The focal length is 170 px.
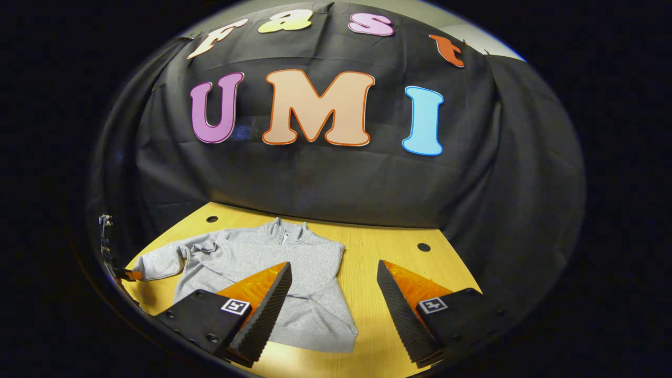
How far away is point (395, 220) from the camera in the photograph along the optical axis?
0.625 m

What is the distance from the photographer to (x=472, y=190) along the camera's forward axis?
24.12 inches

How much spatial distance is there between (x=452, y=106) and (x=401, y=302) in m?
0.761

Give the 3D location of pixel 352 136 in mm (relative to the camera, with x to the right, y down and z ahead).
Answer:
(52, -212, 521)

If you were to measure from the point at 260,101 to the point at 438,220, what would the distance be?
0.885 metres

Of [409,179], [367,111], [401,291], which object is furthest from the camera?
[409,179]

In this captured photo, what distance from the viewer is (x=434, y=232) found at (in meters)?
0.616

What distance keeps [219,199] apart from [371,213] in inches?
25.13

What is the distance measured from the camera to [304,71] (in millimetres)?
424

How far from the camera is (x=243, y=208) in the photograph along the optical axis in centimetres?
64.2

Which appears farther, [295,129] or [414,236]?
[414,236]

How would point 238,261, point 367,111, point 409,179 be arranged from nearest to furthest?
point 238,261
point 367,111
point 409,179

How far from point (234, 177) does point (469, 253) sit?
1.293 m

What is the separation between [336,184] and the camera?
1.893 feet

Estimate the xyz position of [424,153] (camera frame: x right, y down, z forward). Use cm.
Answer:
(32.2, -16.5, 54.3)

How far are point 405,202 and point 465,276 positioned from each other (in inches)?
15.58

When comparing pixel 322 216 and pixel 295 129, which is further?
pixel 322 216

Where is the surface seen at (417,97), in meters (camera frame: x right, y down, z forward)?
(0.295, -0.396, 0.472)

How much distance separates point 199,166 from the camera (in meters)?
0.522

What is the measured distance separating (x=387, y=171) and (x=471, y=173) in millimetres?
429

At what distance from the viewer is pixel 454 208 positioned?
2.083 ft

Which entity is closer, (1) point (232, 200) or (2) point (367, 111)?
(2) point (367, 111)

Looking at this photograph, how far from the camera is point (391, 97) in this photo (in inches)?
18.63
